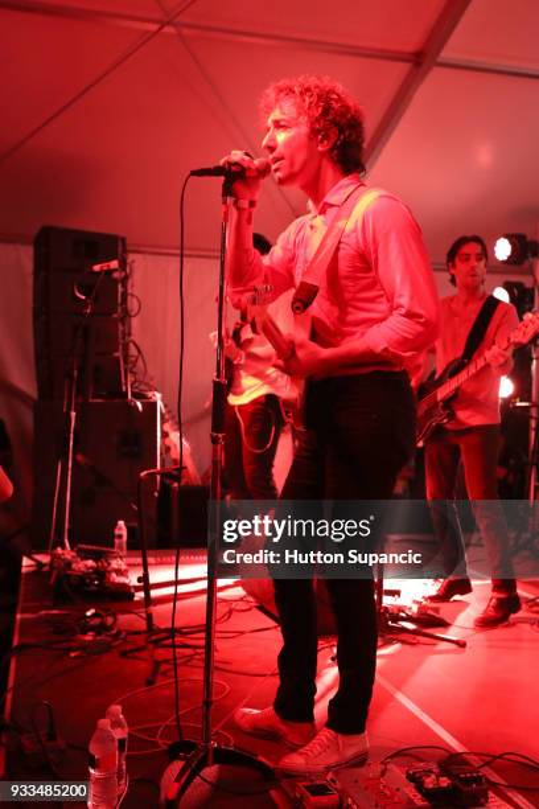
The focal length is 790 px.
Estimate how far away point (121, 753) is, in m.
1.781
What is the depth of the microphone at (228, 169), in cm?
190.8
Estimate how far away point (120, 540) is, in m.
4.664
